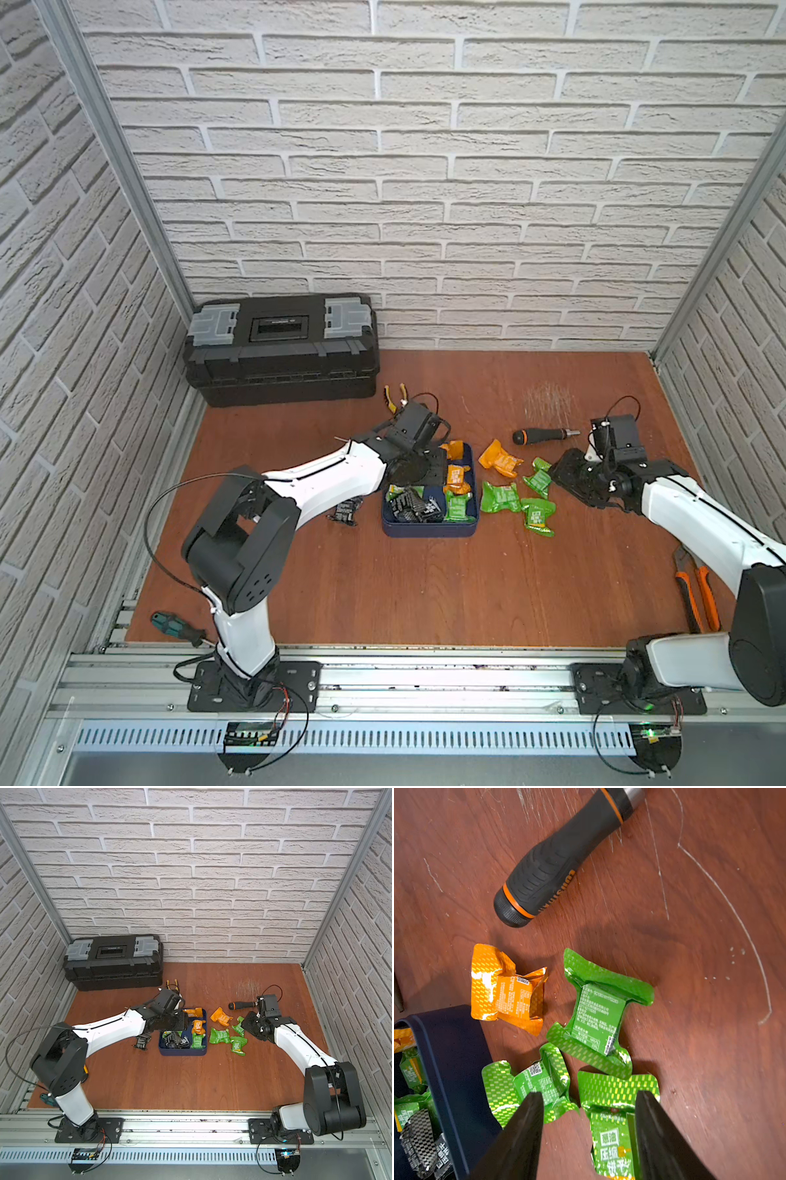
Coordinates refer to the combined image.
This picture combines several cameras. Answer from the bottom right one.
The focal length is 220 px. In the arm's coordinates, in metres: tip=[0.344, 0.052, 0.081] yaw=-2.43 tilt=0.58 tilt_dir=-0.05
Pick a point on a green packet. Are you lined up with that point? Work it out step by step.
Green packet: at (610, 1141)
Going straight down, the gripper lands at: (637, 1050)
Gap right in the image ≈ -0.013 m
Gap up in the image ≈ -0.056 m
Image right, in the arm's axes = (cos(yaw), sin(yaw)) = (cos(-2.43), sin(-2.43)) = (-0.757, -0.653)
Image up, in the arm's axes = (-sin(yaw), cos(yaw)) = (0.653, -0.757)
Move = gap right × image right + gap up × image up = -0.013 × (-0.757, -0.653) + (-0.056) × (0.653, -0.757) = (-0.027, 0.051) m
New position = tip + move = (0.344, 0.052) + (-0.027, 0.051) = (0.317, 0.103) m
Length of the move = √((-0.027)² + 0.051²) = 0.058 m
Lined up (within 0.02 m)? 0.058 ≥ 0.02, so no
